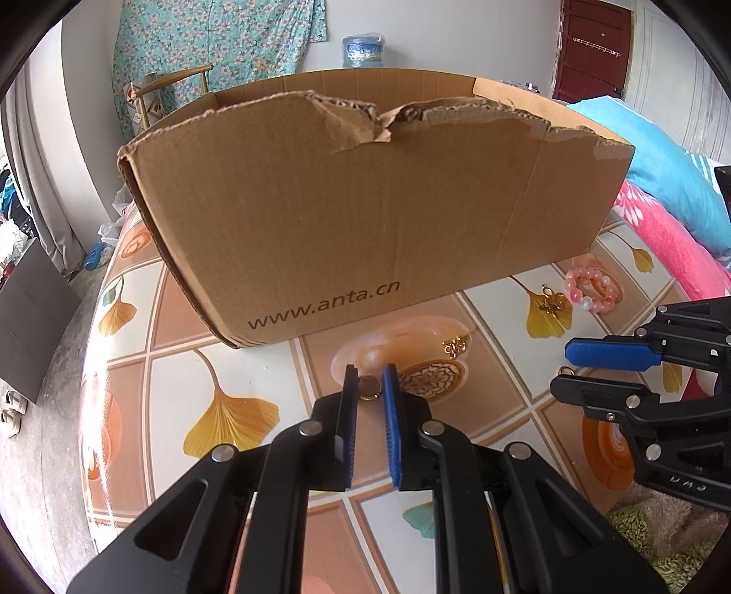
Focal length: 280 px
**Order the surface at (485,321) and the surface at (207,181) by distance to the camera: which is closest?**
the surface at (207,181)

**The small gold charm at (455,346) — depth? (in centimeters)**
14.0 cm

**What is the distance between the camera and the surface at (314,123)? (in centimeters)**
6.6 cm

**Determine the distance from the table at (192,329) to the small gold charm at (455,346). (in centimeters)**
15.0 cm

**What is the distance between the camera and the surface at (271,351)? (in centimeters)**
13.8 cm

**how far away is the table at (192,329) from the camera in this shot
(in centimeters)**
14.5 cm

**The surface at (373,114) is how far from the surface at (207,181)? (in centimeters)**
5.2 cm

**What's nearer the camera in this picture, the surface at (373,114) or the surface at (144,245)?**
the surface at (373,114)

